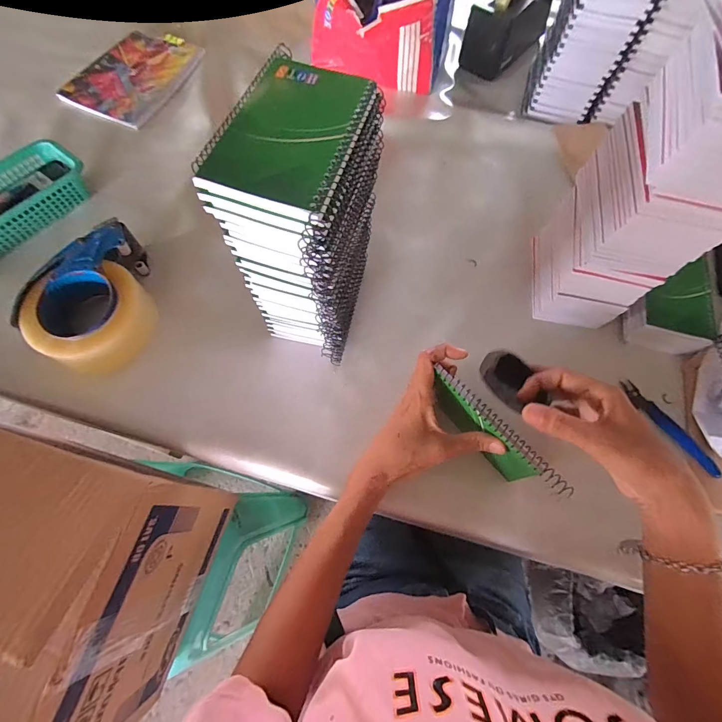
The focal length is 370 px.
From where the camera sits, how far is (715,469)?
0.39m

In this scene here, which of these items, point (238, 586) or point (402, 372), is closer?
point (402, 372)

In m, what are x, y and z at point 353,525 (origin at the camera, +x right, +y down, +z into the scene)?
(-0.007, 0.149, 0.337)

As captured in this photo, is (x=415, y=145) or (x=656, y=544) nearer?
(x=656, y=544)

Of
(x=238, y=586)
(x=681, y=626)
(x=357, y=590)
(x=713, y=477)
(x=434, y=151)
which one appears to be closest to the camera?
(x=681, y=626)

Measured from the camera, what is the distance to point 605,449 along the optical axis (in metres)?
0.28

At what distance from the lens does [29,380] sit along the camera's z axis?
407 millimetres

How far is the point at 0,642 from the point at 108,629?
8.7cm

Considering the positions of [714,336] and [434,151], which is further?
[434,151]

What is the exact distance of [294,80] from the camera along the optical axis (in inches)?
10.50

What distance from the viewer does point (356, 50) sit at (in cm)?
55.9

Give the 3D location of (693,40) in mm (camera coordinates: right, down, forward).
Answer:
(255, -246, 285)

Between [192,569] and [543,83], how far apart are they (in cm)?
86.0

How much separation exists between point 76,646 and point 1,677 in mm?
44

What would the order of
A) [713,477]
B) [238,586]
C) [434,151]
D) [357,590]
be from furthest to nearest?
[238,586] > [434,151] > [357,590] > [713,477]

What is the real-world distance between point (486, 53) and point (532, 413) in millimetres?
639

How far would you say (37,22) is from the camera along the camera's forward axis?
649mm

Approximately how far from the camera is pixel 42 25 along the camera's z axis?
643 mm

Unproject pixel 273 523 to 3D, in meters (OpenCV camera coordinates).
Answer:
(-0.193, 0.362, 0.825)

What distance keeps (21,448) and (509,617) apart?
571mm

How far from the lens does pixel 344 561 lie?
33.6 centimetres

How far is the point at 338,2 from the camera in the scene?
525 mm

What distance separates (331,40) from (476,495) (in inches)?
26.90
